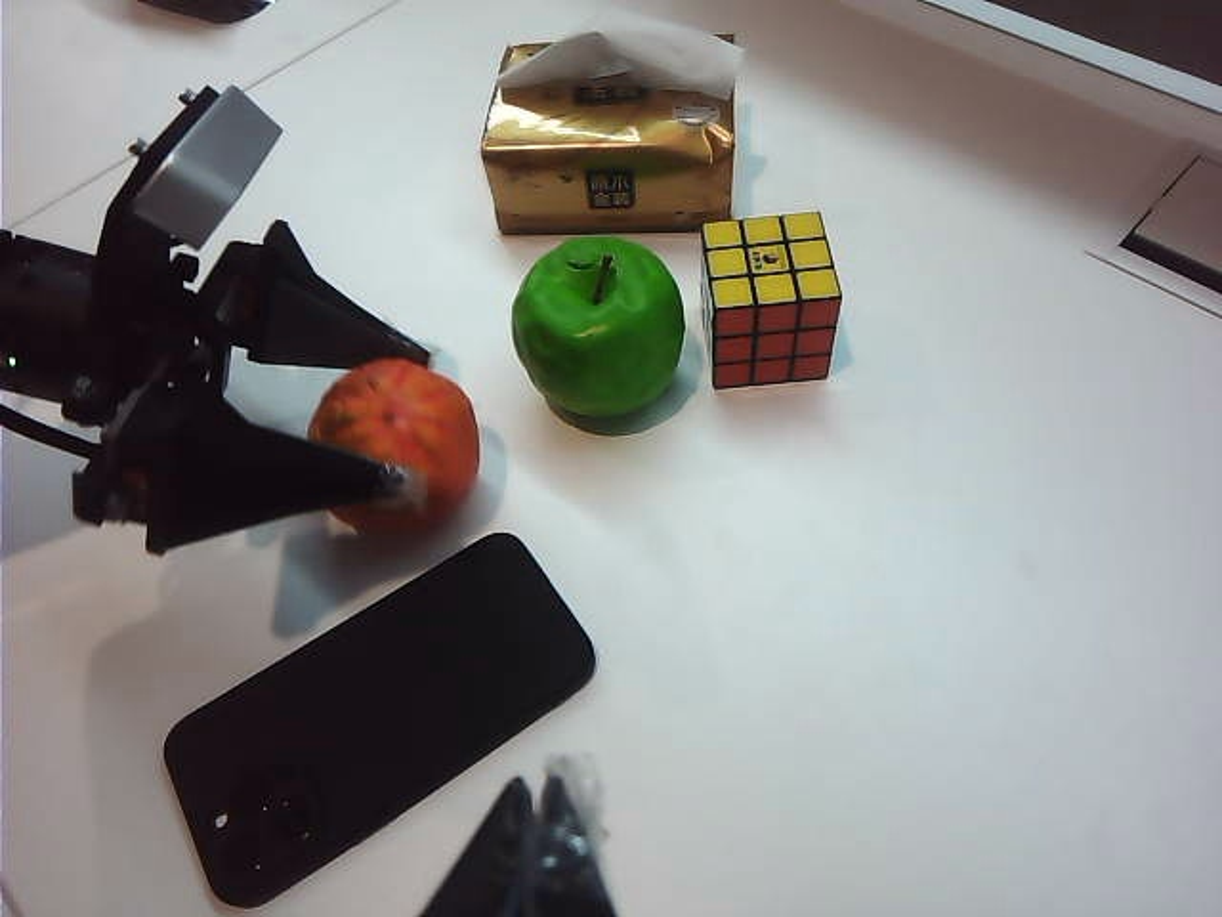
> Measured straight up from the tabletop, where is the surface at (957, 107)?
0.0cm
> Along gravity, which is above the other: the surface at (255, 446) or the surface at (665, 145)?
The surface at (255, 446)
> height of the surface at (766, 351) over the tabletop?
2.5cm
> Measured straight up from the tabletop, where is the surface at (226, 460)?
10.4cm
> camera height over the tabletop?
34.6cm
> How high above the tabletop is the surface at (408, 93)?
0.0cm
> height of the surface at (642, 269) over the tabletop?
6.8cm
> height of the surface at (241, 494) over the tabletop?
9.0cm
